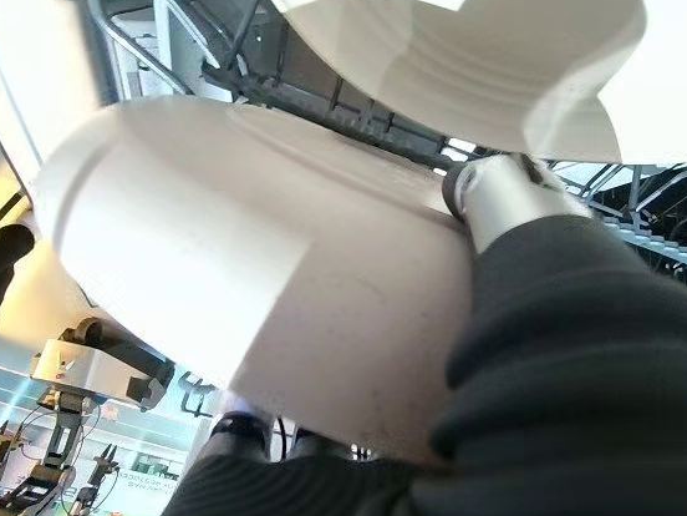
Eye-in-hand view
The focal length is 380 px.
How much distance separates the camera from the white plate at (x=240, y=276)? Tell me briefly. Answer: From the lens, the white plate at (x=240, y=276) is about 81 mm away.
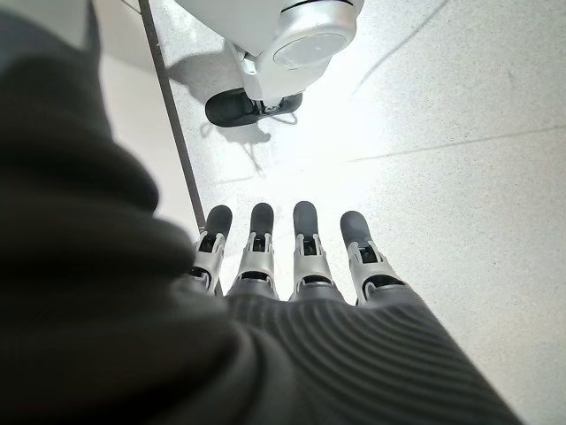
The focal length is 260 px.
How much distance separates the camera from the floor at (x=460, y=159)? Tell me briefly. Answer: From the lens, the floor at (x=460, y=159) is about 485 mm away.
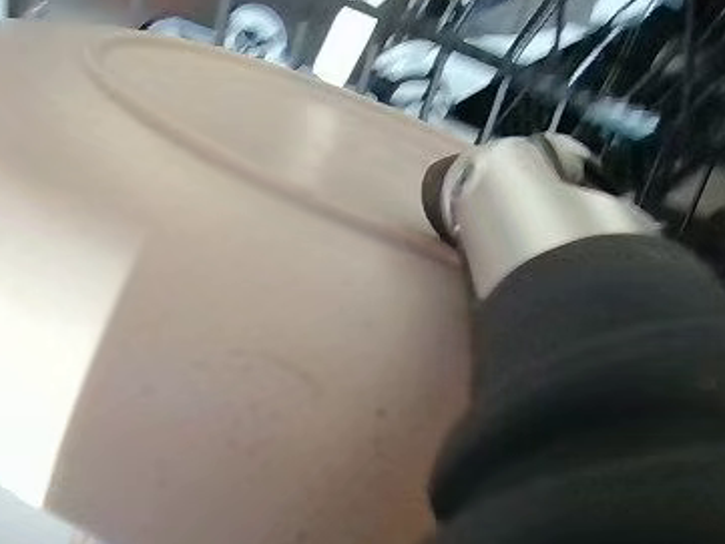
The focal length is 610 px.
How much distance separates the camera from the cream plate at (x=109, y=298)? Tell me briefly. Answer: From the lens, the cream plate at (x=109, y=298) is about 78 mm away.
